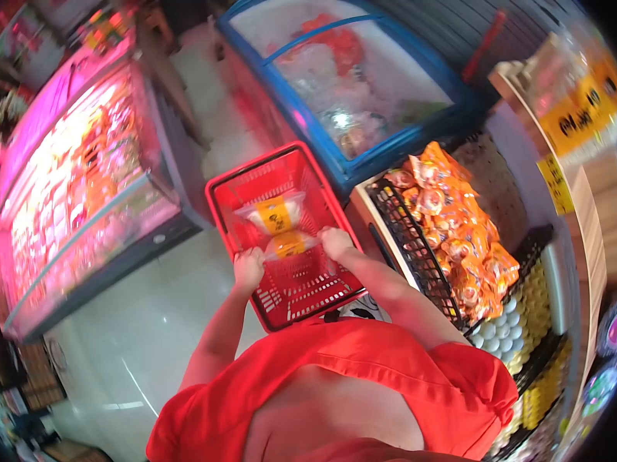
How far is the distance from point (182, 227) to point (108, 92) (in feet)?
2.797

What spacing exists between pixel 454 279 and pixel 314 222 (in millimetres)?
545

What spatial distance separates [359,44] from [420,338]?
1063mm

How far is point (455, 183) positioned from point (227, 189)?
0.651 m

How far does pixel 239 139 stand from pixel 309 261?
3.191ft

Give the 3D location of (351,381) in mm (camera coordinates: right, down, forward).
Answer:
(45, 149, 198)

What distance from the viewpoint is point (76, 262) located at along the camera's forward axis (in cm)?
60.1

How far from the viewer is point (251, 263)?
1.792ft

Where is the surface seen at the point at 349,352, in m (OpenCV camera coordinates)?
(0.046, 0.132, 0.230)

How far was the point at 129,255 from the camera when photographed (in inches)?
27.42

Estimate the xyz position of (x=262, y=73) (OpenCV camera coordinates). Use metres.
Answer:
(-0.159, -0.574, 0.709)

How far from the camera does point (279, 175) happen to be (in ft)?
3.026

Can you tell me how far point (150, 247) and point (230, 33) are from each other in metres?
0.965

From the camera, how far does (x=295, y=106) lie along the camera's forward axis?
681mm

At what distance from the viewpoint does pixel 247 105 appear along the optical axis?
1380 mm

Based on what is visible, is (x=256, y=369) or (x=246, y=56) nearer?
(x=256, y=369)

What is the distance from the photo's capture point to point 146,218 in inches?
25.23

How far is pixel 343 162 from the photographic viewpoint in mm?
645

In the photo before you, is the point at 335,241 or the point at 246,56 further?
the point at 246,56

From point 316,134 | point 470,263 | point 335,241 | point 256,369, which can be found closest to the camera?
point 256,369

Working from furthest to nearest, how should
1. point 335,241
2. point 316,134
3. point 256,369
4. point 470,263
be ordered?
point 316,134 > point 335,241 > point 470,263 > point 256,369

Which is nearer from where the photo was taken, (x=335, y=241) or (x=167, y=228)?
(x=335, y=241)

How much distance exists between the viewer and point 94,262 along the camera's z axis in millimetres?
610
